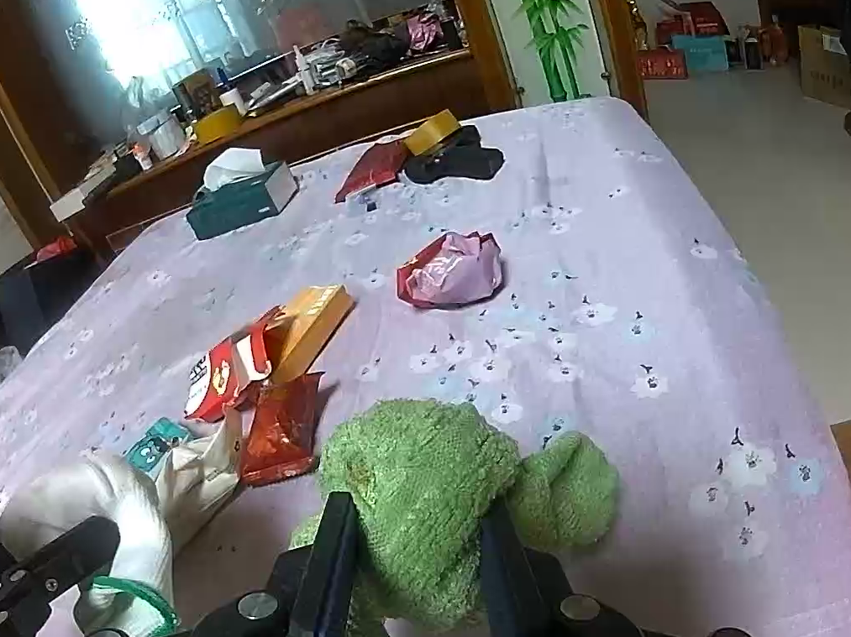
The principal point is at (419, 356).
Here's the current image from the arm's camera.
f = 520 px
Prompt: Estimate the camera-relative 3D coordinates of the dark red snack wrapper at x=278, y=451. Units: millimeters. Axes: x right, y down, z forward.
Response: -75, 44, 284

